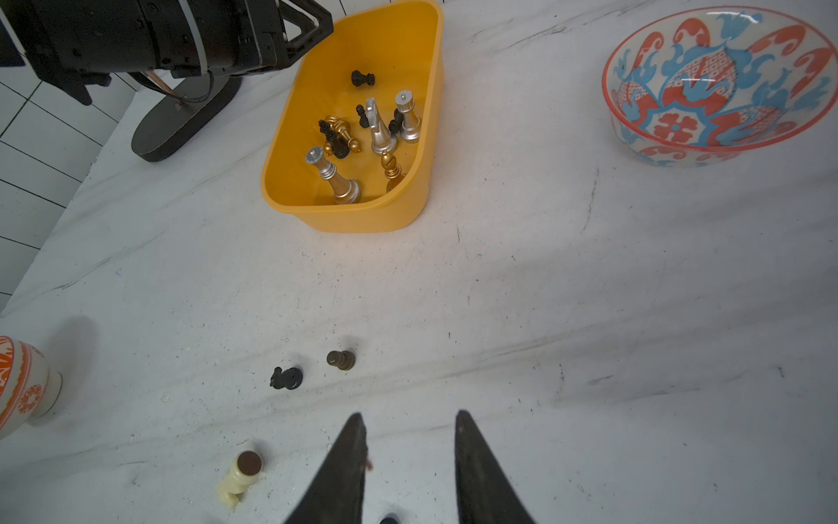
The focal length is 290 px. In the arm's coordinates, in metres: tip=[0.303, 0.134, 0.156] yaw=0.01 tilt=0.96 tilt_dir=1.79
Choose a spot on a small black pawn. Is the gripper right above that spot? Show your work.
Small black pawn: at (286, 379)
Going straight down, the gripper lands at: (463, 424)
Gap right in the picture ≈ -0.149 m
Gap up in the picture ≈ 0.030 m
Picture right, in the arm's axes = (cos(yaw), sin(yaw)) = (cos(0.01), sin(0.01)) = (1.000, 0.010)
Picture up, in the arm's axes = (-sin(yaw), cos(yaw)) = (-0.010, 1.000)
Move = gap right * picture right + gap up * picture up = -0.149 * (1.000, 0.010) + 0.030 * (-0.010, 1.000) = (-0.149, 0.029) m
Goal = tip + move = (0.303, 0.134) + (-0.149, 0.029) = (0.154, 0.163) m
Length of the move = sqrt((-0.149)^2 + 0.029^2) = 0.152 m
Lined up (within 0.02 m)? 0.152 >= 0.02, so no
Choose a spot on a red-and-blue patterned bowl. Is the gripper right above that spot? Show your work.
Red-and-blue patterned bowl: at (720, 81)
Going straight down, the gripper lands at: (463, 424)
Gap right in the picture ≈ 0.216 m
Gap up in the picture ≈ 0.219 m
Picture right, in the arm's axes = (cos(yaw), sin(yaw)) = (cos(0.01), sin(0.01)) = (1.000, 0.010)
Picture up, in the arm's axes = (-sin(yaw), cos(yaw)) = (-0.010, 1.000)
Move = gap right * picture right + gap up * picture up = 0.216 * (1.000, 0.010) + 0.219 * (-0.010, 1.000) = (0.214, 0.221) m
Goal = tip + move = (0.303, 0.134) + (0.214, 0.221) = (0.517, 0.355) m
Length of the move = sqrt(0.214^2 + 0.221^2) = 0.308 m
Lined up (within 0.02 m)? 0.308 >= 0.02, so no
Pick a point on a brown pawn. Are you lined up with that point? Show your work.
Brown pawn: at (341, 359)
Going straight down, the gripper lands at: (463, 424)
Gap right in the picture ≈ -0.094 m
Gap up in the picture ≈ 0.044 m
Picture right, in the arm's axes = (cos(yaw), sin(yaw)) = (cos(0.01), sin(0.01)) = (1.000, 0.010)
Picture up, in the arm's axes = (-sin(yaw), cos(yaw)) = (-0.010, 1.000)
Move = gap right * picture right + gap up * picture up = -0.094 * (1.000, 0.010) + 0.044 * (-0.010, 1.000) = (-0.094, 0.043) m
Goal = tip + move = (0.303, 0.134) + (-0.094, 0.043) = (0.209, 0.177) m
Length of the move = sqrt((-0.094)^2 + 0.043^2) = 0.103 m
Lined up (within 0.02 m)? 0.103 >= 0.02, so no
